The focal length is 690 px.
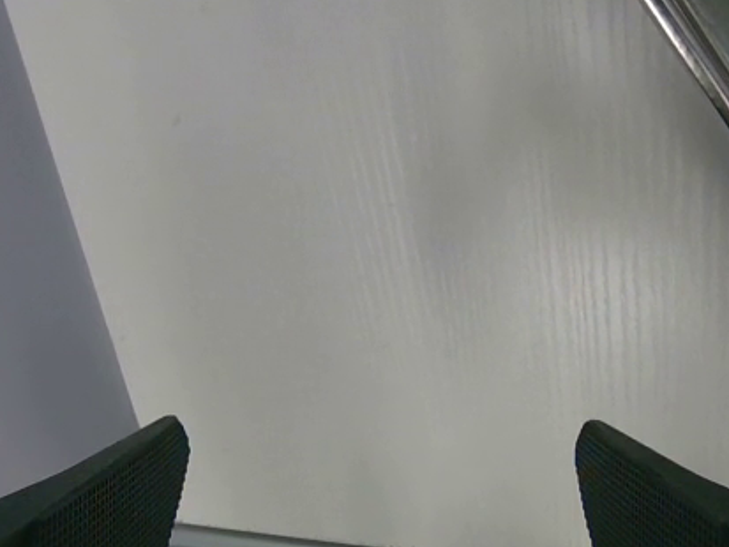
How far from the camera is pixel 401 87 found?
240 mm

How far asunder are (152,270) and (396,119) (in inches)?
5.37

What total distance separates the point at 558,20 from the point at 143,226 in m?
0.189

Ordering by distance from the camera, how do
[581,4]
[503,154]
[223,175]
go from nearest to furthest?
[581,4] → [503,154] → [223,175]

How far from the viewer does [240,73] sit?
263 millimetres

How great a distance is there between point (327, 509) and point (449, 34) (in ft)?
0.697

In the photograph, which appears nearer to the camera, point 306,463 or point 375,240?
point 375,240

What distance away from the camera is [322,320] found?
0.284 meters

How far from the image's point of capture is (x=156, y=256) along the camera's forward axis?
0.308 m

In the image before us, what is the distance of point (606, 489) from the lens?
0.121 meters

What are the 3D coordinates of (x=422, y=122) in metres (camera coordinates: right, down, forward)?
(0.020, -0.051, 0.241)

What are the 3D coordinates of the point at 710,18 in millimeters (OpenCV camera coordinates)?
(98, -72, 197)

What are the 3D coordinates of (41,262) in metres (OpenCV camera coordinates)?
(-0.159, -0.005, 0.344)

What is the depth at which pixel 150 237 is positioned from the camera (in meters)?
0.306

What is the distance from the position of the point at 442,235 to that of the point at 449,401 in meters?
0.068

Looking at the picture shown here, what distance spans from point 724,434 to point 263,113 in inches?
7.97

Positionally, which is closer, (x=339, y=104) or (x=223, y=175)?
(x=339, y=104)

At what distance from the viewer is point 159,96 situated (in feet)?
0.922

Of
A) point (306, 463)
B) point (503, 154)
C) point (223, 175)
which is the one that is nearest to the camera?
point (503, 154)

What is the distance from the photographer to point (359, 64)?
243 millimetres

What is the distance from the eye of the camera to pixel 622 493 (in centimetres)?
11.4

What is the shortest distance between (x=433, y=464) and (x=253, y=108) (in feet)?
0.525

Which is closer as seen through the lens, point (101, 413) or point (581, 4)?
point (581, 4)
